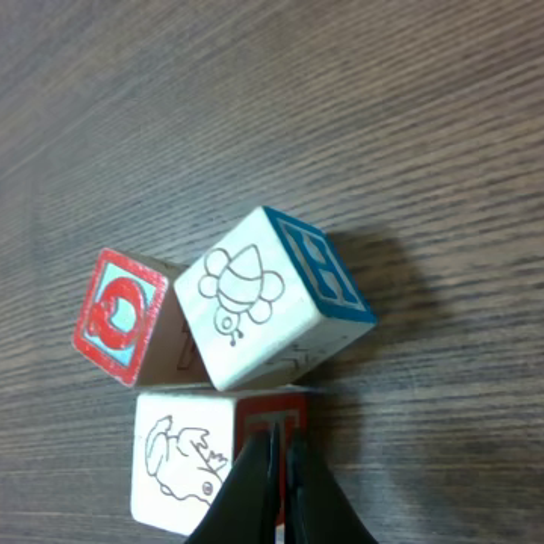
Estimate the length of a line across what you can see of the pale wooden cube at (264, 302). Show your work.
True span ≈ 3.8 cm
Opposite edges: (222, 238), (309, 369)
Span in pixels = √((309 - 222)² + (369 - 238)²) = 157 px
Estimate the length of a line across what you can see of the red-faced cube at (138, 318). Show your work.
True span ≈ 3.3 cm
Opposite edges: (136, 256), (142, 386)
Span in pixels = √((142 - 136)² + (386 - 256)²) = 130 px
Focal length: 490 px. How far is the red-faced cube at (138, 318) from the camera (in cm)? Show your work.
Depth = focal length × true span / span in pixels = 490 × 3.3 / 130 = 12.4 cm
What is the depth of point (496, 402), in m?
0.103
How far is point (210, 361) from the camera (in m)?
0.107
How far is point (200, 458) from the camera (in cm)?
10.5
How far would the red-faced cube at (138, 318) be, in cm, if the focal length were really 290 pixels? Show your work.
Depth = focal length × true span / span in pixels = 290 × 3.3 / 130 = 7.4 cm
